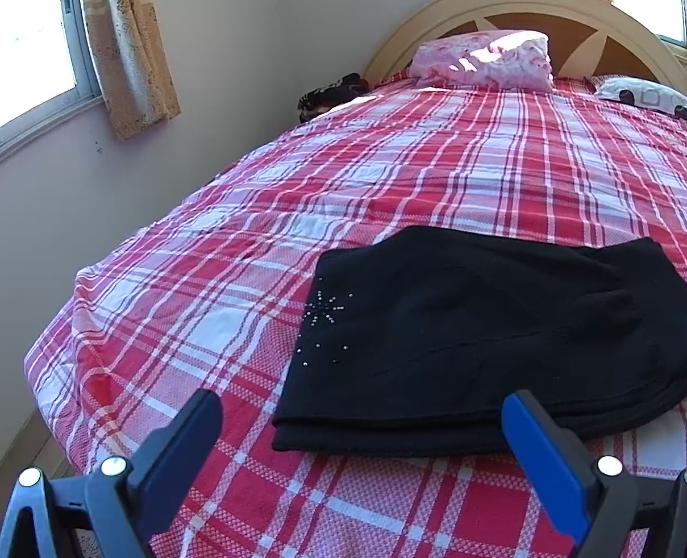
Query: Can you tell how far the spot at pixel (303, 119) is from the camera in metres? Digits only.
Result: 1.582
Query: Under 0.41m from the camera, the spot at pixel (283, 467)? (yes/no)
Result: Yes.
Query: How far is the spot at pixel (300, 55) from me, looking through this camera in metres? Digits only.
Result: 1.728
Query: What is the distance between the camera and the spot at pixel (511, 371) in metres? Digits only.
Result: 0.163
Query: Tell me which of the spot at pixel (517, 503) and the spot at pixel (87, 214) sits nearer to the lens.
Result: spot at pixel (517, 503)
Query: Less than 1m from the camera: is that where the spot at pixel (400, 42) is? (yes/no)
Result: No.
